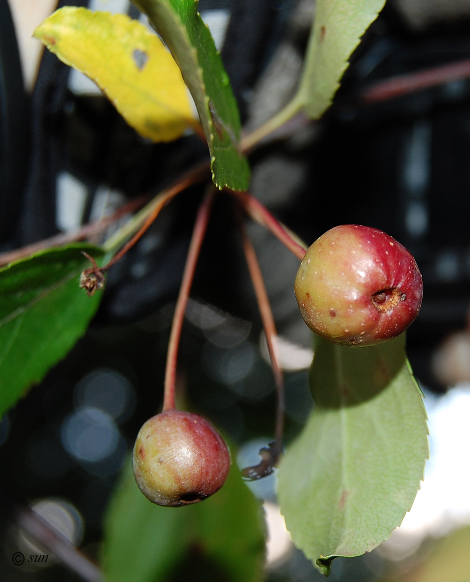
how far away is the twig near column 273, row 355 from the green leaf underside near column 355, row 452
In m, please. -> 0.019 m
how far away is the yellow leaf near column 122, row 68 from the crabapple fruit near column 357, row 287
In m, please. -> 0.046 m
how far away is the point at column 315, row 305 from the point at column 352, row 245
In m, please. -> 0.008 m
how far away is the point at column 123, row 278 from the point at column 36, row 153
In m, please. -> 0.030 m
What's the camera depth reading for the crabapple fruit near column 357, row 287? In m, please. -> 0.090 m
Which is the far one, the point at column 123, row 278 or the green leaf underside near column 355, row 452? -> the point at column 123, row 278
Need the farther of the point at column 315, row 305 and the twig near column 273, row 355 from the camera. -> the twig near column 273, row 355
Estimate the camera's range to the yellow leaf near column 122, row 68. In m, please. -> 0.107 m
